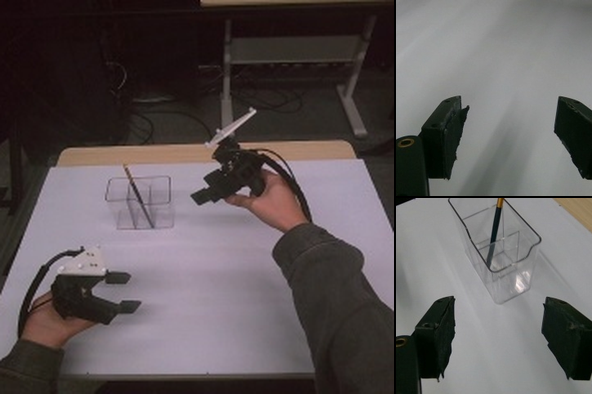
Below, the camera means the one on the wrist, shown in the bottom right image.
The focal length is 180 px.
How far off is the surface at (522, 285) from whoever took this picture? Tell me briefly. The surface at (522, 285) sits 9.7 inches from the camera.
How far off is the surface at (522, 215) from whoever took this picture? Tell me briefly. The surface at (522, 215) sits 13.6 inches from the camera.
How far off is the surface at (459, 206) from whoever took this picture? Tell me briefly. The surface at (459, 206) sits 9.3 inches from the camera.
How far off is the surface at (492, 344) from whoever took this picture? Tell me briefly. The surface at (492, 344) sits 9.4 inches from the camera.
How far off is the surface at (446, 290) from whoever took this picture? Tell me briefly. The surface at (446, 290) sits 11.0 inches from the camera.
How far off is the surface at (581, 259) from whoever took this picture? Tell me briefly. The surface at (581, 259) sits 11.6 inches from the camera.
